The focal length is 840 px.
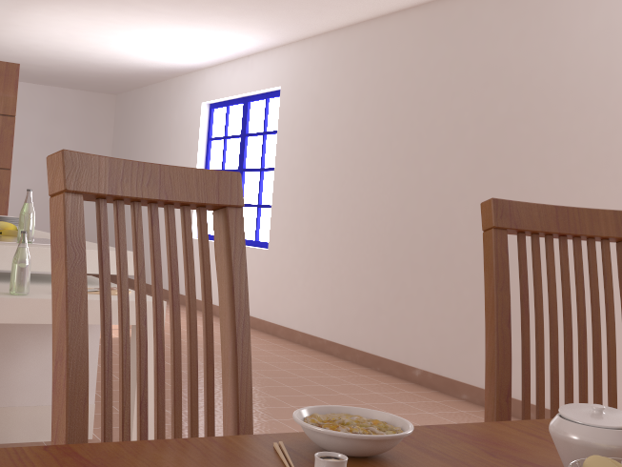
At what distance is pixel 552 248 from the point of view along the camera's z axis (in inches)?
63.5

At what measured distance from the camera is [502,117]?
501cm

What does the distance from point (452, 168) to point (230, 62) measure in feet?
11.7

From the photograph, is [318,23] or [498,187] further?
[318,23]

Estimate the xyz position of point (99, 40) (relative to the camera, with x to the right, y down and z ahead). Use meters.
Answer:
(-1.95, -1.78, 7.63)

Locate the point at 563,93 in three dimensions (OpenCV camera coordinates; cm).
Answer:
(135, -75, 463)

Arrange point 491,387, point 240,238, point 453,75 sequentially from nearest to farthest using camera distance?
point 240,238
point 491,387
point 453,75

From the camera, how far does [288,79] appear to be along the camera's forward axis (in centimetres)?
724

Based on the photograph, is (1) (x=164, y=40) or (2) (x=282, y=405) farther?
(1) (x=164, y=40)

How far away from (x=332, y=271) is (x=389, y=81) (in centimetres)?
149

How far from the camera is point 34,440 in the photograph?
341 centimetres

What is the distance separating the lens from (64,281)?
41.0 inches

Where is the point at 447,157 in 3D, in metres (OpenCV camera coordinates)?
(0.86, -0.48, 5.41)

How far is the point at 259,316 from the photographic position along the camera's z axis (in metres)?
7.43

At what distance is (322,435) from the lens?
918mm

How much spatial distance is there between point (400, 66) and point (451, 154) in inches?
34.5

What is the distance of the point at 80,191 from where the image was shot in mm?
1069

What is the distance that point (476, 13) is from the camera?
525cm

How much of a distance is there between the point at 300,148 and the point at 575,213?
543cm

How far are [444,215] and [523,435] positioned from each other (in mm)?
4328

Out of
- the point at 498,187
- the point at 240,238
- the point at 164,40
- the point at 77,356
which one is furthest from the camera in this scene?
the point at 164,40

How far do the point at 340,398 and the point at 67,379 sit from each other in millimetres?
3916
